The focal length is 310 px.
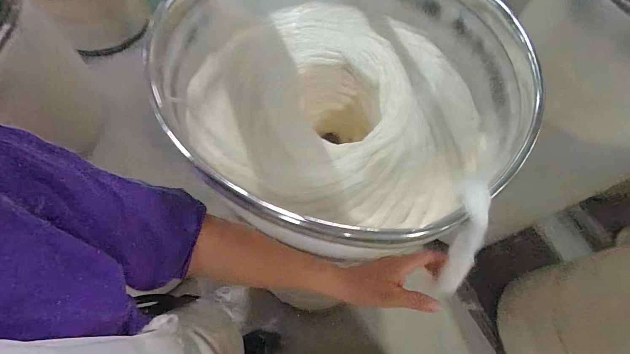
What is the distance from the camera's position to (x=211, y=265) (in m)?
0.35

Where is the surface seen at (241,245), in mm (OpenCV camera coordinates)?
(-85, 80, 364)

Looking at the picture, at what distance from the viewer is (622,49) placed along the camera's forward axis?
0.72 metres

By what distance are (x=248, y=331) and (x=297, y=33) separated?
1.06 metres

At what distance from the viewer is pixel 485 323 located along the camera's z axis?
1.25 metres

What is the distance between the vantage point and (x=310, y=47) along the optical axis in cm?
52.2

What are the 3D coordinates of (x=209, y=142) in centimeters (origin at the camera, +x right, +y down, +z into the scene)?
(-15.0, -4.9, 44.4)

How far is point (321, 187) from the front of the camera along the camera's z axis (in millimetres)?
434

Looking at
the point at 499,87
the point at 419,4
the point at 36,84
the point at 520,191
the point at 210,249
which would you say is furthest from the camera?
the point at 520,191

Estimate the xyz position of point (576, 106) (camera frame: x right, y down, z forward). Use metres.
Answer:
(0.696, -0.188, 0.830)

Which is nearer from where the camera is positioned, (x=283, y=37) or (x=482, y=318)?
(x=283, y=37)

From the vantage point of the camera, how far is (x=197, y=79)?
513 mm

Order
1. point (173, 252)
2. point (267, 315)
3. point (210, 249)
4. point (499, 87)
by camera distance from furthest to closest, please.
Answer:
point (267, 315)
point (499, 87)
point (210, 249)
point (173, 252)

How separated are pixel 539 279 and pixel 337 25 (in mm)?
1164

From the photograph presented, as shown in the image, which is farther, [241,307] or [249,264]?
[241,307]

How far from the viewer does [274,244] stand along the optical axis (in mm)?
371

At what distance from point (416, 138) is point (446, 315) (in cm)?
117.5

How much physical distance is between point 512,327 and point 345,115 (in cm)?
110.1

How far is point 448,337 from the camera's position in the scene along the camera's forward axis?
1307 millimetres

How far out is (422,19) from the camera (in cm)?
57.2

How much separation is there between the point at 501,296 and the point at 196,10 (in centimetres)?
139.0

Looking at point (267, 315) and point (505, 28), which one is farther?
point (267, 315)

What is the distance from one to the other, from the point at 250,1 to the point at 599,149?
3.182ft
